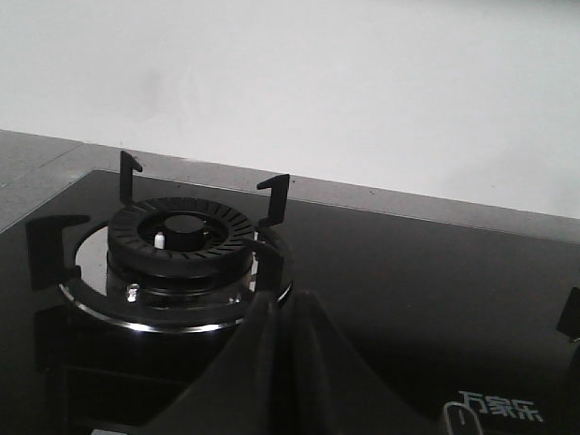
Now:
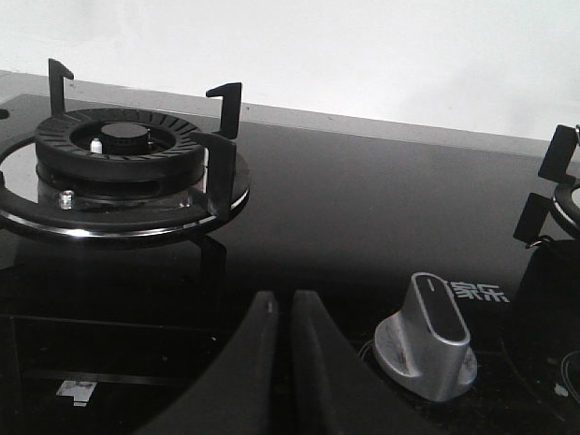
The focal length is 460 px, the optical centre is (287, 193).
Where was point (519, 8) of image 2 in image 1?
[563, 95]
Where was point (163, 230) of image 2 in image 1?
[215, 326]
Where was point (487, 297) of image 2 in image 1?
[521, 415]
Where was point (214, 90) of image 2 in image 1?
[264, 183]
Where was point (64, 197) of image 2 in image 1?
[130, 291]
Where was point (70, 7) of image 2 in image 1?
[140, 88]
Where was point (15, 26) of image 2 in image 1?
[90, 104]
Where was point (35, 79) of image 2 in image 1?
[104, 151]
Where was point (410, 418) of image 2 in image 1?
on the gripper
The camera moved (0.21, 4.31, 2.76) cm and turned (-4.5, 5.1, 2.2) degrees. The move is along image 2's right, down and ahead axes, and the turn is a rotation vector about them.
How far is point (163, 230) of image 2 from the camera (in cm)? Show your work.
Same point in image 1: (215, 326)
Lens distortion: small
With the camera's turn undone = (215, 326) rotated by (4.5, -5.1, -2.2) degrees = (179, 293)
Shift in y = 293 - 230 = 63 px
Pixels from centre = 293 - 193 = 100 px
Depth = (focal length · move down - pixels from centre · move ahead) / shift = (460 · 4.31 - 100 · 2.76) / 63 = (1982.6 - 276) / 63 = 1706.6 / 63 = 27.1 cm
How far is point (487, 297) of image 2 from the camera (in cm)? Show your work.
Same point in image 1: (521, 415)
Lens distortion: small
With the camera's turn undone = (521, 415) rotated by (4.5, -5.1, -2.2) degrees = (472, 357)
Shift in y = 357 - 297 = 60 px
Pixels from centre = 357 - 193 = 164 px
Depth = (focal length · move down - pixels from centre · move ahead) / shift = (460 · 4.31 - 164 · 2.76) / 60 = (1982.6 - 452.64) / 60 = 1529.96 / 60 = 25.5 cm
